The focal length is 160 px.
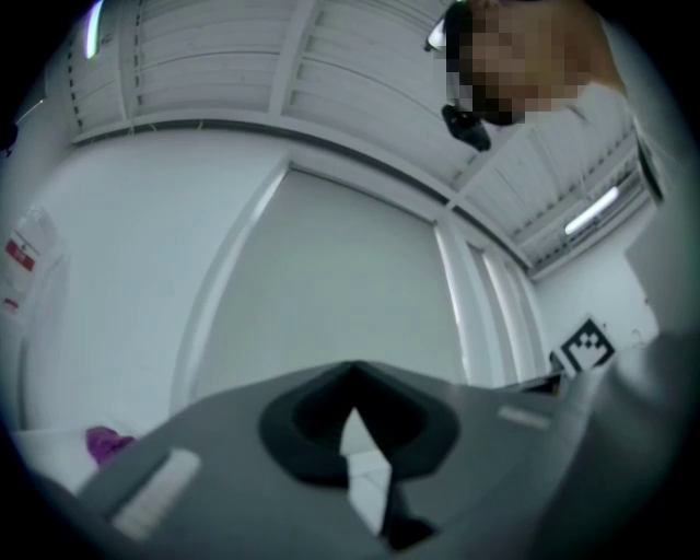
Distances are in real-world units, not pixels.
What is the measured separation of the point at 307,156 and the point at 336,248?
2.973 feet

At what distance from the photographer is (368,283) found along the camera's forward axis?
92.6cm

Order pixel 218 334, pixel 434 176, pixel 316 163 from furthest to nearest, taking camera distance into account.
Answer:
1. pixel 434 176
2. pixel 316 163
3. pixel 218 334

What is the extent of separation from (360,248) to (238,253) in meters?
0.692

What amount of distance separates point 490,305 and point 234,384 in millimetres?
2157

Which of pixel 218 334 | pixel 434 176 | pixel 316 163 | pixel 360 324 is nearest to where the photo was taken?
pixel 218 334

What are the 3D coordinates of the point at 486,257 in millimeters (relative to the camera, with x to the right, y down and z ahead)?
(1897, -319, 1928)

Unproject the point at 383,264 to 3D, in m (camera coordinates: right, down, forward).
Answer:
(0.209, -0.104, 1.052)

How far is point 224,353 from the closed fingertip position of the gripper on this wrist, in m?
0.667

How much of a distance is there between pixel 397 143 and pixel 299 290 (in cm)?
159.1

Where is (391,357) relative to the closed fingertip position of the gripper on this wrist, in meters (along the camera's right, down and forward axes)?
(0.191, 0.331, 0.656)

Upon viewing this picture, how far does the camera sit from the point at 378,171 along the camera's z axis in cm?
137.3

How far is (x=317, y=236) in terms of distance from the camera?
0.948 m

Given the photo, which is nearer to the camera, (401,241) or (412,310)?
(412,310)

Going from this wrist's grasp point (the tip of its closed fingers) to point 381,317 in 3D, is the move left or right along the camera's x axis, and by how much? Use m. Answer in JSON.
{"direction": "right", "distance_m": 0.152}

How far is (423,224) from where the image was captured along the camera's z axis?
1580 millimetres

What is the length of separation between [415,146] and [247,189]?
1.522m

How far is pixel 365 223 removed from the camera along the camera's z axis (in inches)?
46.70

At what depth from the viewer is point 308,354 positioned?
0.632m

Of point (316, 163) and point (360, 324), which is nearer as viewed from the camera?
point (360, 324)

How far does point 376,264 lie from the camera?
1.030 meters

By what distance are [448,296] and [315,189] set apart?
4.376ft

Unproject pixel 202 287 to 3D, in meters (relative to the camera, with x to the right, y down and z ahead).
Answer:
(-0.514, 0.024, 0.460)

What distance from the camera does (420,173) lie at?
1.344 metres

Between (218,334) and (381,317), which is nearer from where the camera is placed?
(218,334)

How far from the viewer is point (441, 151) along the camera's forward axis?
50.22 inches

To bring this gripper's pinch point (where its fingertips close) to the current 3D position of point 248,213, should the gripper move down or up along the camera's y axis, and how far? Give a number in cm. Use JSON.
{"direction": "up", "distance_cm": 39.3}
